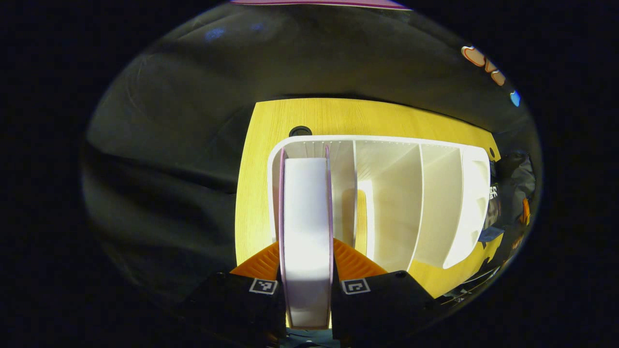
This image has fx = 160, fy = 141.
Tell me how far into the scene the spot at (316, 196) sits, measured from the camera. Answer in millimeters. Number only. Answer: 118
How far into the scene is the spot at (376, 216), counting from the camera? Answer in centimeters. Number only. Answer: 28
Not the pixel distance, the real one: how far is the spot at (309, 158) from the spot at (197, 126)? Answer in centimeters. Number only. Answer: 35
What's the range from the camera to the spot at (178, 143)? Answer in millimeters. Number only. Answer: 274
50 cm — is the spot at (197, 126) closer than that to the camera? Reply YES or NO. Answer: YES
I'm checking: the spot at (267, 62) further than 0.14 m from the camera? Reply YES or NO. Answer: YES
